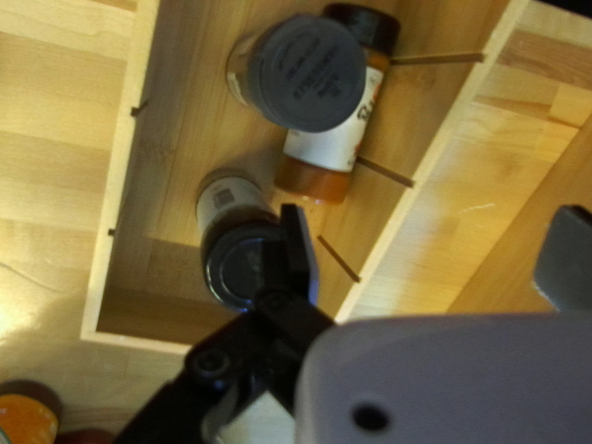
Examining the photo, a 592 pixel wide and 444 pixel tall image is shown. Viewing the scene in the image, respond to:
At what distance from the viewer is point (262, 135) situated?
27.6 cm

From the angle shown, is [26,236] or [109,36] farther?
[26,236]

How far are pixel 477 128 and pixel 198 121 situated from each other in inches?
7.91

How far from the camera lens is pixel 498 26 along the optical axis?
0.607 ft

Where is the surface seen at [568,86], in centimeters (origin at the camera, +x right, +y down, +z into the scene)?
(19.6, -9.9, 33.5)

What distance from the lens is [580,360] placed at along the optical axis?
8.4 centimetres

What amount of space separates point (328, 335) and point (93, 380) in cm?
28.5

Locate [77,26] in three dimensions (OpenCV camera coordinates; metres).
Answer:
(-0.126, -0.113, 0.235)

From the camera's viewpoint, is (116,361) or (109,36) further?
(116,361)

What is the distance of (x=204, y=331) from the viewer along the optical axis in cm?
26.8

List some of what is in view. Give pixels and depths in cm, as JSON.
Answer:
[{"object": "white label", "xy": [311, 149], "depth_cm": 24.6}, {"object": "grey-capped jar", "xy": [308, 74], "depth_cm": 16.0}, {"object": "black-capped jar", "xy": [234, 268], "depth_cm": 18.3}, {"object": "orange-brown jar", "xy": [311, 179], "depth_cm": 24.8}]

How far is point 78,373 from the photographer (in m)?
0.30

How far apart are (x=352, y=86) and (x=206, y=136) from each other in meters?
0.13

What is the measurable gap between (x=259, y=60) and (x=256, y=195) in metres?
0.09

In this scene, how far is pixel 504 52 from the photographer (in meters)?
0.31

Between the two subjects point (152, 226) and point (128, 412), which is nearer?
point (152, 226)

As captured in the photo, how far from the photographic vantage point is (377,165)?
0.25 meters

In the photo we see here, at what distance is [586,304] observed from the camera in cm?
14.4
